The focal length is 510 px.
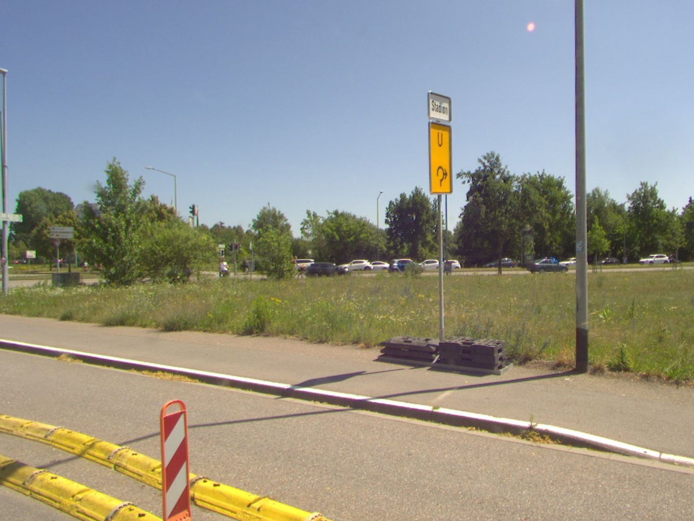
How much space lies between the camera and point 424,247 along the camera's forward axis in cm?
7768

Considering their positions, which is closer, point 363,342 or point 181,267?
point 363,342

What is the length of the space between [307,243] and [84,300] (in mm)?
56781

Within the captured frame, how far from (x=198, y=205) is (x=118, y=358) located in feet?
128

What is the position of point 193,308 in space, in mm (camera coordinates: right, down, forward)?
(-3223, 996, 11410)

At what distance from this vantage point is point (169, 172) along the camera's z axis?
5323 centimetres

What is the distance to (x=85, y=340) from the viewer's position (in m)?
10.2

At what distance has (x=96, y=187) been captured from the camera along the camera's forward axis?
25.9m

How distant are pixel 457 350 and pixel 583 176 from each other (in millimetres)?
2658

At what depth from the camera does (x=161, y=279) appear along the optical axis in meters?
26.5

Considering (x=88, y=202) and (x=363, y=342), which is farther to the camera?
(x=88, y=202)

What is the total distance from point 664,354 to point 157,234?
24868 millimetres

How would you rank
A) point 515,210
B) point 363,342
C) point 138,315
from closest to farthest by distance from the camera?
point 363,342 → point 138,315 → point 515,210

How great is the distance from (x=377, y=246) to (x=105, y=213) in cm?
5175

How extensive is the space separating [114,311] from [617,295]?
54.2ft

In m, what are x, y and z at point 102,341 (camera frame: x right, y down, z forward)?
(-4.51, 1.45, 10.20)

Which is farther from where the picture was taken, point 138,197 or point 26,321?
point 138,197

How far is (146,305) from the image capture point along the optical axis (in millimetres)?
12947

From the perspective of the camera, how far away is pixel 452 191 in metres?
7.15

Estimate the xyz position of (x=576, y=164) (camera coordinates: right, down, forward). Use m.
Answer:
(2.86, -1.15, 6.11)

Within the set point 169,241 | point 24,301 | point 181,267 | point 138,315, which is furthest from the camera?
point 181,267

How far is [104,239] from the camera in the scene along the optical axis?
2589 centimetres

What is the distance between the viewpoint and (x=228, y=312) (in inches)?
439
